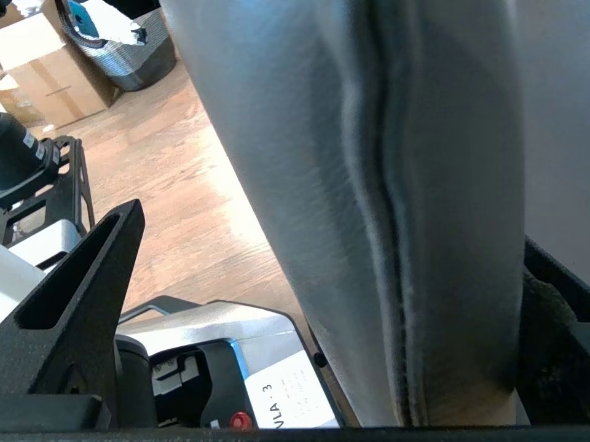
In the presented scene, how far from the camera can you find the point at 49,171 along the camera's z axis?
50.7cm

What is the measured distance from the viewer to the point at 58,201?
0.49m

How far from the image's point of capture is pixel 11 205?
0.49 metres

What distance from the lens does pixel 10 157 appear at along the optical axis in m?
0.47
